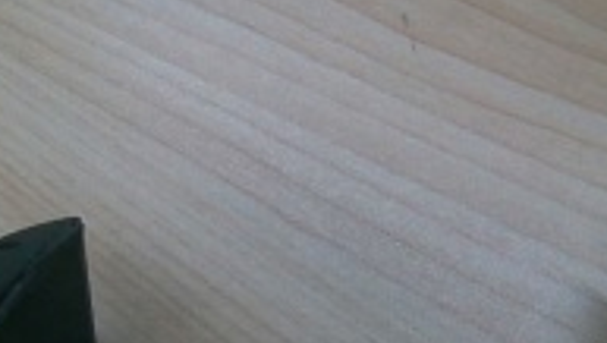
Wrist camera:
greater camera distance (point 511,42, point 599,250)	Point 511,42
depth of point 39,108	12 centimetres
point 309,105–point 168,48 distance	3 centimetres
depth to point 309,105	12 centimetres
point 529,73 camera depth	13 centimetres
